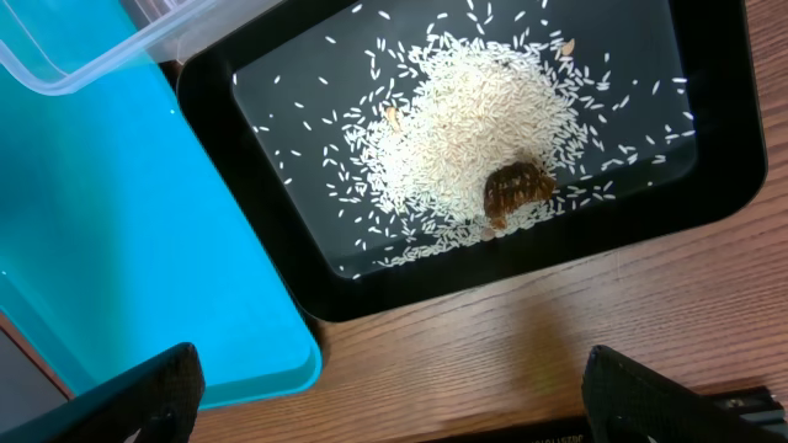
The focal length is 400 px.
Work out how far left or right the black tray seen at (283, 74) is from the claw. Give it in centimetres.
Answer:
The horizontal offset in the image from the tool tip to the black tray seen at (283, 74) is 6.8 cm to the left.
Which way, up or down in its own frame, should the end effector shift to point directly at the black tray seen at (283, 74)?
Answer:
In the gripper's frame, the vertical direction toward the black tray seen at (283, 74) is up.
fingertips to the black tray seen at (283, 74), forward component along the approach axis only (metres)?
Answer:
Depth-wise, along the approach, the black tray seen at (283, 74) lies in front of the fingers by 0.192 m.
